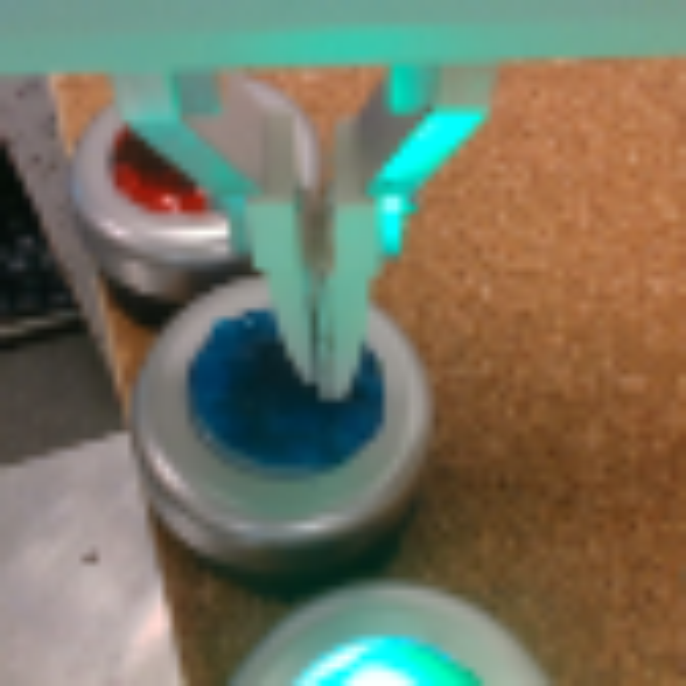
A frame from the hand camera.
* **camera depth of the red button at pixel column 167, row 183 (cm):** 22.1
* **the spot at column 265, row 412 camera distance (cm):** 17.9
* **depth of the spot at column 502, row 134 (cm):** 28.3
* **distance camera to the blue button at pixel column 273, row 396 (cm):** 18.1
